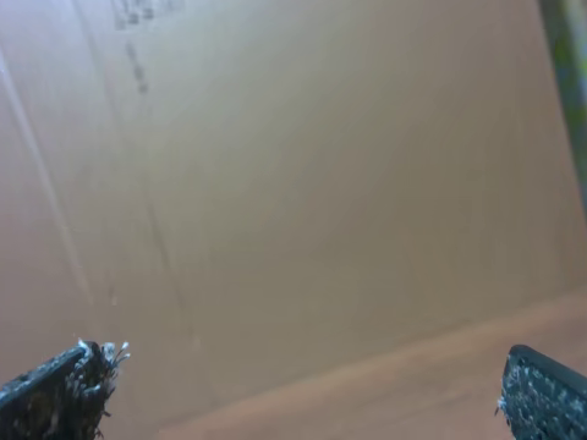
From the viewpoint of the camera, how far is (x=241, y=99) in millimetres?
612

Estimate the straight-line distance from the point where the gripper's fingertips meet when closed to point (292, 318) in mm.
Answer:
559

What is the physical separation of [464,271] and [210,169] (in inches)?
17.17

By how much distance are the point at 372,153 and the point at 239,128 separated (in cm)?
21.0

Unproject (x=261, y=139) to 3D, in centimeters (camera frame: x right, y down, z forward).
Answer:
(-4.9, -12.4, 61.6)

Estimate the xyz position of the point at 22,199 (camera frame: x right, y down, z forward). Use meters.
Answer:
(-0.418, -0.031, 0.629)

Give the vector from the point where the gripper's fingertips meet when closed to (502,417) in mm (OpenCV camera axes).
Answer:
(221, 179, 320)

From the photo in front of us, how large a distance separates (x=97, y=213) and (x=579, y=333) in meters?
0.72

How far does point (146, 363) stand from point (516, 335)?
570 millimetres

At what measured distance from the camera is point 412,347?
2.055 feet

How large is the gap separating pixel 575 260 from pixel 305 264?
0.45 m

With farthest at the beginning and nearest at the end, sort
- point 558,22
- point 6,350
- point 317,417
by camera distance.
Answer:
point 6,350
point 558,22
point 317,417

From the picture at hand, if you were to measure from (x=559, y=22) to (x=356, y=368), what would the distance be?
0.63 meters

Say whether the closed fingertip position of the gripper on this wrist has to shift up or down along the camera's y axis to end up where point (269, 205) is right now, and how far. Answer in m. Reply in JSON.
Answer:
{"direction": "up", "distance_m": 0.056}

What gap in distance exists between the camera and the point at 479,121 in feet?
2.00

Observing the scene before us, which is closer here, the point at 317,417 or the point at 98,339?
the point at 317,417

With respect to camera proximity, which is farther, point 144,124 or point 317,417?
point 144,124

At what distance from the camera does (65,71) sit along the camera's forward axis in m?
0.61

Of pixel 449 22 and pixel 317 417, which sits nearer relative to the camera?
pixel 317 417

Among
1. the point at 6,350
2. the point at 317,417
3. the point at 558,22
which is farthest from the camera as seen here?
the point at 6,350

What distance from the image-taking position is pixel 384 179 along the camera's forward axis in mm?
619

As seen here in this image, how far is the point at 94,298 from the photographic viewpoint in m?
0.64

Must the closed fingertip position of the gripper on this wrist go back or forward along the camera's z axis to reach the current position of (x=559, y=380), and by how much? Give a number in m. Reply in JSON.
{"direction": "back", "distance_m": 0.022}

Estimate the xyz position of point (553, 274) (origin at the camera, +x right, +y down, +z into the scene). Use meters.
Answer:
(0.428, 0.090, 0.629)

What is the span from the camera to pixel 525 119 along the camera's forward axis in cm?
60.7

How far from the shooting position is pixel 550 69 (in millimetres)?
600

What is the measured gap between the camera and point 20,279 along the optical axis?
63.9 cm
